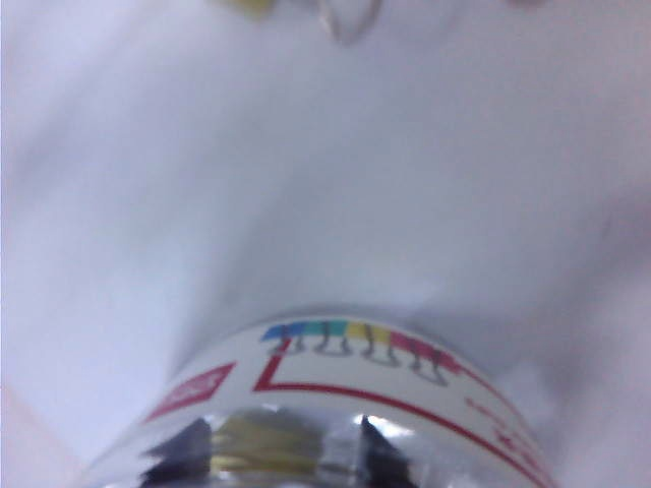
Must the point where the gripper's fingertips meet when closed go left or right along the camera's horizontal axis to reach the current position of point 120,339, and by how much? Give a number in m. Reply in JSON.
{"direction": "left", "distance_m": 0.045}

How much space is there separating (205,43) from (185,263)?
0.051 m

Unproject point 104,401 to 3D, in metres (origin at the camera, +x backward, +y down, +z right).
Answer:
(-0.122, 0.042, -0.060)

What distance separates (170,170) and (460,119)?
0.219 feet

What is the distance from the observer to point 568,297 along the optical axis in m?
0.105

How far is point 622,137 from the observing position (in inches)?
3.83

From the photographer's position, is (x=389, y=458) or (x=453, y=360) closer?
(x=389, y=458)

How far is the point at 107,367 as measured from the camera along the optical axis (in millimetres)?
120

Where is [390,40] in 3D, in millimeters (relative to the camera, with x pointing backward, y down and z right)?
(-98, -43, 12)

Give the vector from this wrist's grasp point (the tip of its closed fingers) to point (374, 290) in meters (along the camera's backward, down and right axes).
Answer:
(-0.013, -0.026, 0.019)

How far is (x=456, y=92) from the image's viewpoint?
9.9cm

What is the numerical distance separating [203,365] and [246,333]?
0.46 inches

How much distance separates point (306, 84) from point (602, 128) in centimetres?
6.3

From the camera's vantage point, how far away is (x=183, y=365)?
4.63 inches

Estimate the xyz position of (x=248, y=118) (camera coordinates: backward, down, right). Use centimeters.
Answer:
(-10.4, -2.8, -1.9)

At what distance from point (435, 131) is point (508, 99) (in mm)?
16

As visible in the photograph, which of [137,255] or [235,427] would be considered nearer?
[235,427]

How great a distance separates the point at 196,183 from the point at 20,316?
0.196 ft

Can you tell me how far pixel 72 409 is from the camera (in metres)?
0.124

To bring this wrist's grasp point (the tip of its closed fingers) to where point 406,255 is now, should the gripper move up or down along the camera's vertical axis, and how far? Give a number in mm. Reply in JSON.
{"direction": "up", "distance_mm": 34}

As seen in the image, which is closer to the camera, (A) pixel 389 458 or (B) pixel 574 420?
(A) pixel 389 458

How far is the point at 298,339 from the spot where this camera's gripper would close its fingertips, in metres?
0.017

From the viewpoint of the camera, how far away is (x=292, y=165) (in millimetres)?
105

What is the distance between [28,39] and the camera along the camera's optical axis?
106 millimetres

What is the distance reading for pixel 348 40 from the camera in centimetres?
9.9
